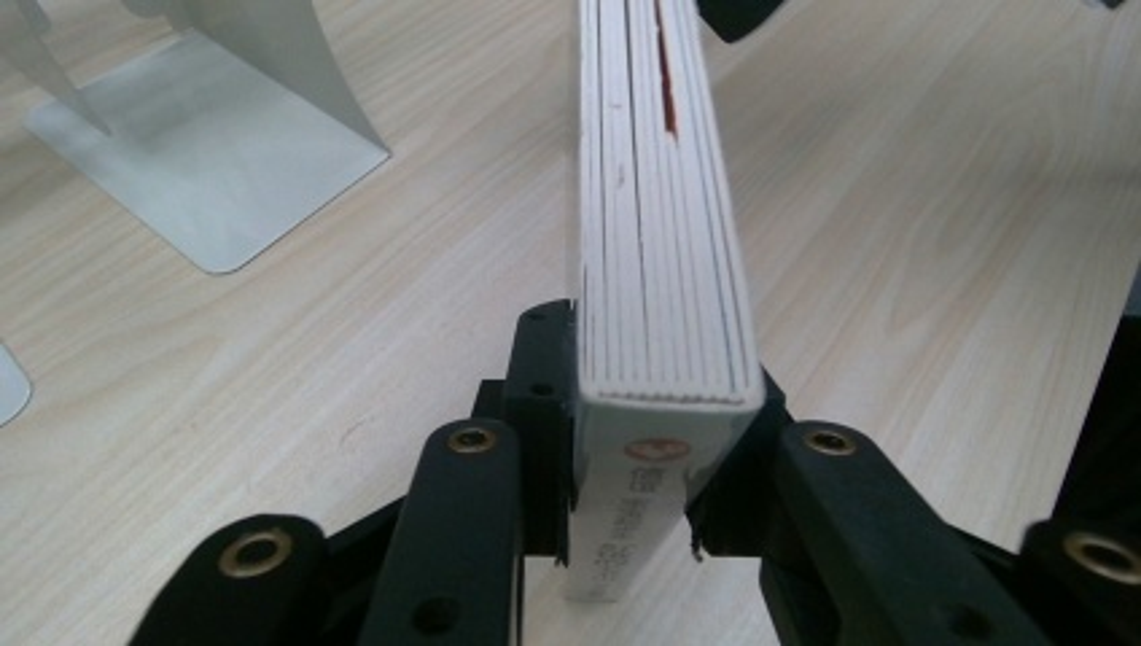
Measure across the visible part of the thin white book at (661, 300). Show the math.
True size ≈ 2.0 cm
Edges: (579, 299), (749, 302)
Apparent size = √((749 − 579)² + (302 − 299)²) = 170 px
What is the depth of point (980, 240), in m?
0.239
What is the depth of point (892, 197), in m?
0.249
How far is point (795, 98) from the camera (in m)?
0.282
